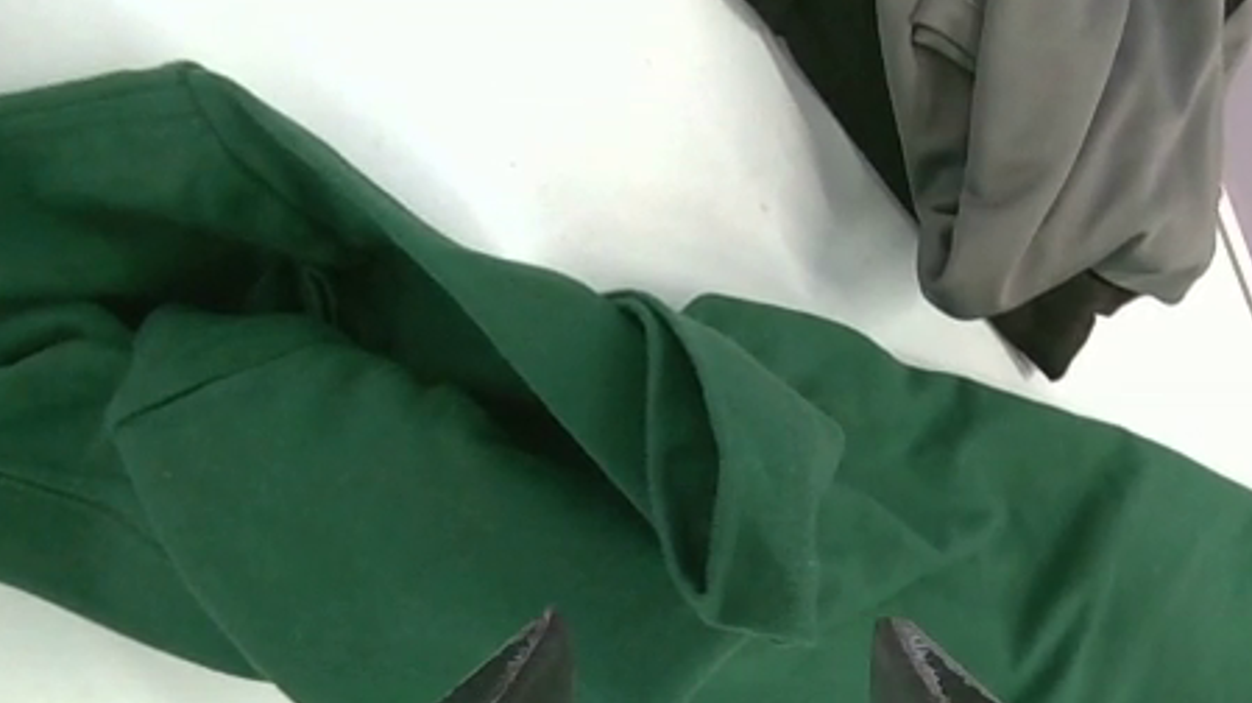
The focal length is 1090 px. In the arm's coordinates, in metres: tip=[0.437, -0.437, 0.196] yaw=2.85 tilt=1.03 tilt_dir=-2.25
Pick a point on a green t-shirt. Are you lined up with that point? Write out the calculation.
Green t-shirt: at (165, 380)
Where the gripper would land if lowered straight down: (370, 600)
Offset right in the image ≈ -0.057 m
Offset up in the image ≈ 0.048 m
Image right, in the arm's axes = (cos(yaw), sin(yaw)) = (cos(2.85), sin(2.85)) = (-0.958, 0.287)
Image up, in the arm's axes = (-sin(yaw), cos(yaw)) = (-0.287, -0.958)
Move = offset right × image right + offset up × image up = -0.057 × (-0.958, 0.287) + 0.048 × (-0.287, -0.958) = (0.041, -0.062) m
New position = tip + move = (0.437, -0.437) + (0.041, -0.062) = (0.478, -0.499) m
Length of the move = √(0.041² + (-0.062)²) = 0.074 m
Lined up (within 0.02 m)? 0.074 ≥ 0.02, so no
